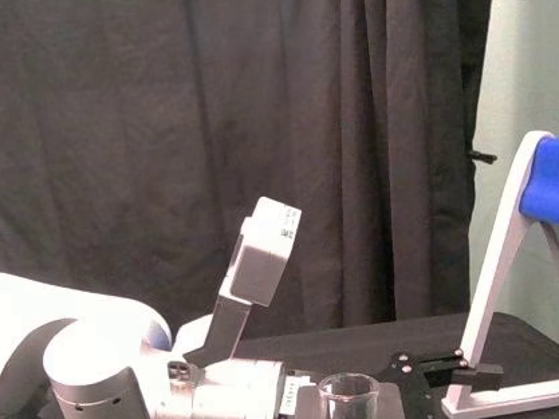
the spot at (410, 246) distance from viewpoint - 86.4 cm
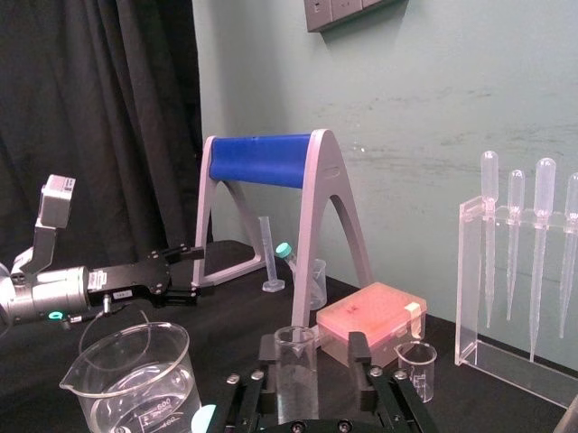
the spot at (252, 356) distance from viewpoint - 46.3 cm
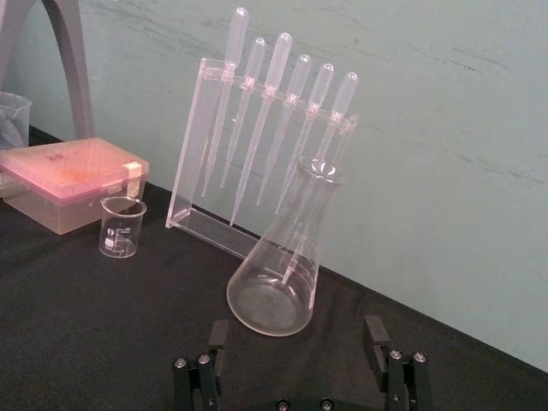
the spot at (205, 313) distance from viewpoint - 29.8 cm
